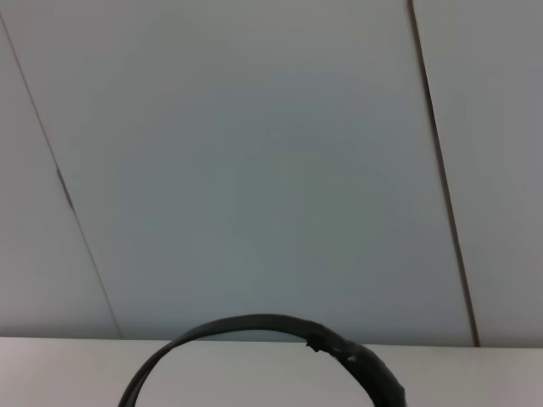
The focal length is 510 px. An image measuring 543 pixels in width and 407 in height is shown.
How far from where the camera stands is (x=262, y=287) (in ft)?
1.635

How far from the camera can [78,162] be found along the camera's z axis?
54.5 cm

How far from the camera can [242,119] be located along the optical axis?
0.442m

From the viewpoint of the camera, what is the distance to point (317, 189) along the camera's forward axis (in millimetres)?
434

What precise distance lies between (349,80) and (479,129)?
0.328 ft

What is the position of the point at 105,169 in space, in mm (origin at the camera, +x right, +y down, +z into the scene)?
(-176, -37, 532)

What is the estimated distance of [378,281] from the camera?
0.441 meters

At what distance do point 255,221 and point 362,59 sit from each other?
0.576ft

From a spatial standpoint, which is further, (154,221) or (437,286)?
(154,221)

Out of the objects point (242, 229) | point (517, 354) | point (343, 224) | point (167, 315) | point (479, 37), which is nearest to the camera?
point (479, 37)

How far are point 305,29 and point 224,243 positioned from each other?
216mm

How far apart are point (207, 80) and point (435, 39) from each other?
0.191 metres

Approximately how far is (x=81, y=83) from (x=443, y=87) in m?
0.340

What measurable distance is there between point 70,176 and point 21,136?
7.3 cm

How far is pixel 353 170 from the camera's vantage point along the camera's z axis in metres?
0.414

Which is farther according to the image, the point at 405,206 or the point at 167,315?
the point at 167,315

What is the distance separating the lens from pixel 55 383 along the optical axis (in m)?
0.521

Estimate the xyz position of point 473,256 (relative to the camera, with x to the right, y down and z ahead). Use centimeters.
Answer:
(15.1, 4.0, 39.6)

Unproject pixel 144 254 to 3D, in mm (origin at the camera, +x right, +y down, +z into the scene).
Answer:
(-142, 54, 552)

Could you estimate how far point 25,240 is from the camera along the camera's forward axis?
0.626 metres

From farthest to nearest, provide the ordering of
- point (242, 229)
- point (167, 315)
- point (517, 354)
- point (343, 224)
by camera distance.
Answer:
point (167, 315), point (242, 229), point (343, 224), point (517, 354)

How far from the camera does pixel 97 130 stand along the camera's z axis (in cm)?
51.8

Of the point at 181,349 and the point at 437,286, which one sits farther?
the point at 181,349
